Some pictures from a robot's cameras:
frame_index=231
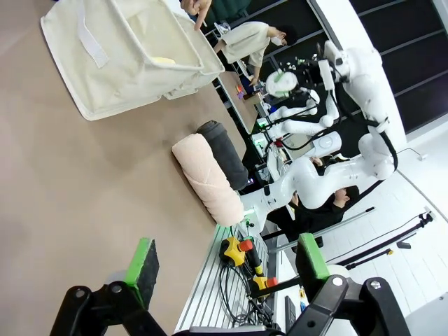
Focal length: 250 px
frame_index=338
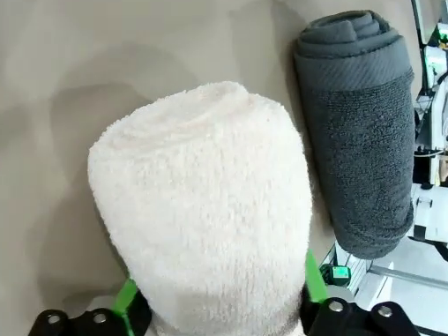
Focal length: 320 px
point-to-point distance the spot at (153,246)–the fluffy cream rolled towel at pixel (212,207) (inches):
0.9
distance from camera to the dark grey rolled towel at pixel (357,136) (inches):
7.6
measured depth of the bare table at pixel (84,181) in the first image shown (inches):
11.5
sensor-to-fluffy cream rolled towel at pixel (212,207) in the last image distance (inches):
3.7
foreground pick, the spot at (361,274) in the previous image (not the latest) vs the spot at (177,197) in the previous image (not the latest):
spot at (177,197) in the previous image (not the latest)
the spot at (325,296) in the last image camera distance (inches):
4.2
